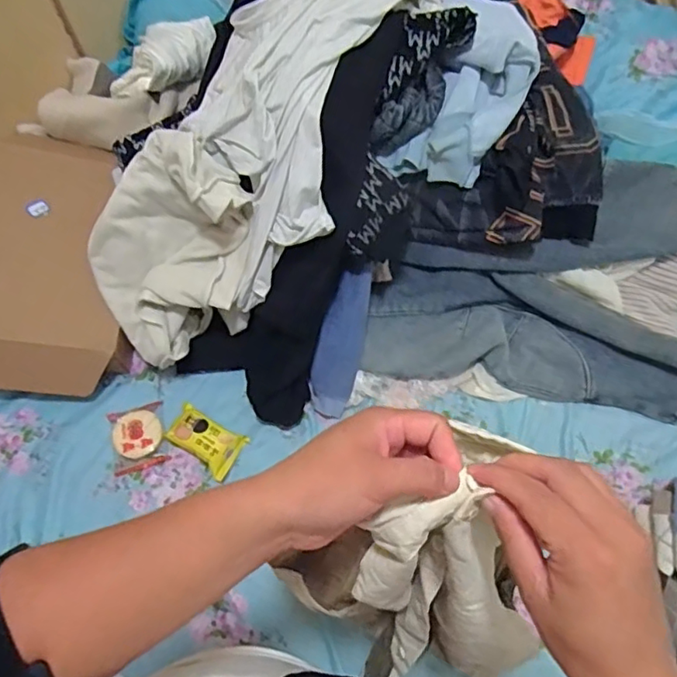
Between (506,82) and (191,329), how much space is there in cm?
59.8

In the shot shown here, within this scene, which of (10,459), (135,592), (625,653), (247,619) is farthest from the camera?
(10,459)

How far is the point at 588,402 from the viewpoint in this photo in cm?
88.5

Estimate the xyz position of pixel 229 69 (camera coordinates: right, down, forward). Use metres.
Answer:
(-0.161, -0.400, 0.847)

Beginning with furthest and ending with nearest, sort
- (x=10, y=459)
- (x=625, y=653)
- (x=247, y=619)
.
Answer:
(x=10, y=459), (x=247, y=619), (x=625, y=653)

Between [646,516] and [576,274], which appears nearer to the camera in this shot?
[646,516]

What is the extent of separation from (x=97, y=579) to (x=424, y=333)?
0.700 metres

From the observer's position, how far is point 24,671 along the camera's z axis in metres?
0.279

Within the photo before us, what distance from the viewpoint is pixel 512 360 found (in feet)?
2.928

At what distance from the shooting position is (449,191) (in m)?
0.862

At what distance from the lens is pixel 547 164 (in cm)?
82.7

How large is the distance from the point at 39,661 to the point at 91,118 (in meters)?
0.962

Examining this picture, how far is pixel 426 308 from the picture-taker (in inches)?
36.79

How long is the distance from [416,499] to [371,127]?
630mm

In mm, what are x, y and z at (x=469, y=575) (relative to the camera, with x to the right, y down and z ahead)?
(76, 137, 337)

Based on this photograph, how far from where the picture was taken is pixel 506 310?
0.949 meters

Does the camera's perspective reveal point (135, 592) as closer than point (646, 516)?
Yes

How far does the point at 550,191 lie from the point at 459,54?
0.242 meters

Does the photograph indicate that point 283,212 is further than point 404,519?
Yes

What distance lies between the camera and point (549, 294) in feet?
2.979

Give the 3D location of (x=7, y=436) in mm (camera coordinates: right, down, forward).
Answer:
(-495, 147, 876)

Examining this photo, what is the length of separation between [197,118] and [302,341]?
1.189 feet

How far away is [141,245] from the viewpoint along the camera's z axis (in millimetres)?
855
